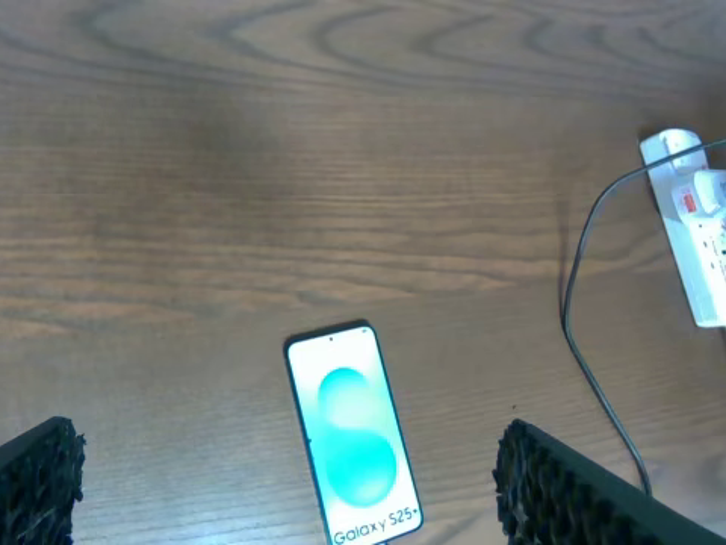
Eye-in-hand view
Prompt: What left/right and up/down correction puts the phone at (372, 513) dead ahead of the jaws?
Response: In the wrist camera view, aligning the jaws with the phone takes a move of 0.058 m to the right and 0.245 m down.

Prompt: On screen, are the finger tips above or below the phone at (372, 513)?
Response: In the image, the finger tips are above the phone at (372, 513).

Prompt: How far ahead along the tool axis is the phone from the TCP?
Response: Looking down the gripper's axis, the fingertips are behind the phone by 0.175 m.

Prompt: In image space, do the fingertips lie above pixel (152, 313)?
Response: No.

